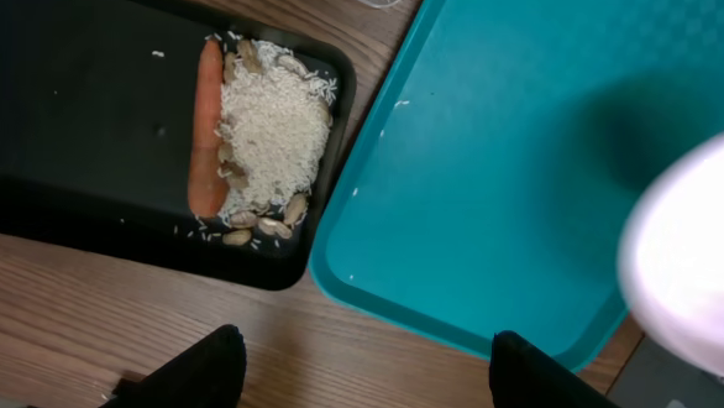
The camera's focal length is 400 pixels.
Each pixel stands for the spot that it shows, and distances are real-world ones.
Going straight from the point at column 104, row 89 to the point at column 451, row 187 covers 0.277 m.
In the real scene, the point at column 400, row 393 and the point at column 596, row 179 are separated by 0.276 m, point to point.
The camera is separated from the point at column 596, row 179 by 0.346 m.
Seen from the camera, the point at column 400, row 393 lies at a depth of 0.403 m.
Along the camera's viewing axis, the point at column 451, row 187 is 0.338 m out.
